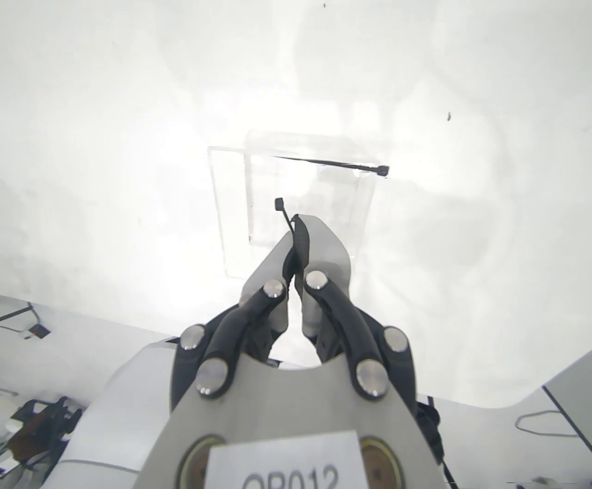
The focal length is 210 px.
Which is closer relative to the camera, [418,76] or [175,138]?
[418,76]

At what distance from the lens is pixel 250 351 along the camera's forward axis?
0.074 meters

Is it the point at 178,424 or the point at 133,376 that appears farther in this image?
the point at 133,376

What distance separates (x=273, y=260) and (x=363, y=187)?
0.087 meters

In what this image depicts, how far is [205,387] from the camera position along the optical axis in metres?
0.054

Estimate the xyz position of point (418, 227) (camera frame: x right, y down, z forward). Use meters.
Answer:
(0.083, -0.002, 0.157)

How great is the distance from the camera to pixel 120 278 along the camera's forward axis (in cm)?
24.7

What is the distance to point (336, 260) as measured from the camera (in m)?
0.099

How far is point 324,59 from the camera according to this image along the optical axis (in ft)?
0.387

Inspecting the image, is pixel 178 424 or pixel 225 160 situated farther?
pixel 225 160

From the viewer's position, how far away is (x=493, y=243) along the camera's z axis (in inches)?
6.06

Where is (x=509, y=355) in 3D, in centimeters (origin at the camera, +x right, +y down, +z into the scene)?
(19.7, 12.4, 20.4)

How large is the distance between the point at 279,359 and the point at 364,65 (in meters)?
0.312

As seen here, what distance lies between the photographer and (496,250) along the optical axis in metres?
0.156

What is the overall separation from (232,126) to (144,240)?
15.7cm

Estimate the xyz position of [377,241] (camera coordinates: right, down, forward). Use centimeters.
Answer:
(5.5, 1.0, 16.9)

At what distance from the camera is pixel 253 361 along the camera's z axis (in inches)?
2.48

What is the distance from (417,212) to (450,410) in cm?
207.2

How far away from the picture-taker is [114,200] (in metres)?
0.192

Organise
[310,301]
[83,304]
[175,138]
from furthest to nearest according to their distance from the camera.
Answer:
[83,304] > [175,138] > [310,301]

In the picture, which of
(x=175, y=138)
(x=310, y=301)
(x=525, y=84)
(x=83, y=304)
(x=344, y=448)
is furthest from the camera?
(x=83, y=304)

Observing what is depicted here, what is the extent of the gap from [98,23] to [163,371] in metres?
0.549

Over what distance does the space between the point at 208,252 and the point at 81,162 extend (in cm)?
12.7
